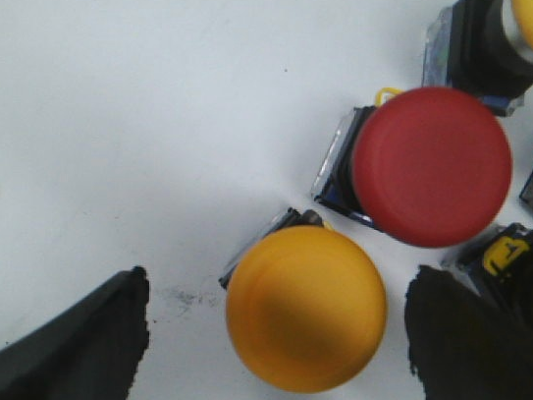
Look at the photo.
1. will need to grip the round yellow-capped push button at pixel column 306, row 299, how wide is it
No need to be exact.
4 cm
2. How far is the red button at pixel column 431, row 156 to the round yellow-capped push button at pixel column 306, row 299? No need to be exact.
4 cm
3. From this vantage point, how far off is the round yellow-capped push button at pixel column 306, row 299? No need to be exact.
11 cm
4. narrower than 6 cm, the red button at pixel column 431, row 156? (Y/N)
Y
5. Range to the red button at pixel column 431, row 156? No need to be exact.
11 cm
